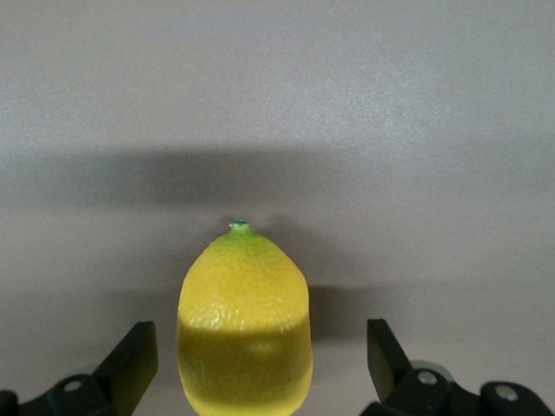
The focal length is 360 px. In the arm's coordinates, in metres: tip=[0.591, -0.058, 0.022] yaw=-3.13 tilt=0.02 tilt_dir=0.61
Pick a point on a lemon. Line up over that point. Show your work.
Lemon: at (243, 330)
Where the gripper would land: (262, 325)
Error right in the image ≈ -0.005 m
Error up in the image ≈ 0.012 m
Image right, in the arm's axes = (cos(yaw), sin(yaw)) = (cos(-3.13), sin(-3.13)) = (-1.000, -0.012)
Image up, in the arm's axes = (-sin(yaw), cos(yaw)) = (0.012, -1.000)
Move = error right × image right + error up × image up = -0.005 × (-1.000, -0.012) + 0.012 × (0.012, -1.000) = (0.005, -0.012) m
New position = tip + move = (0.591, -0.058) + (0.005, -0.012) = (0.596, -0.070) m
Distance to move = √(0.005² + (-0.012)²) = 0.013 m
Lined up already (within 0.02 m)? 0.013 < 0.02, so yes
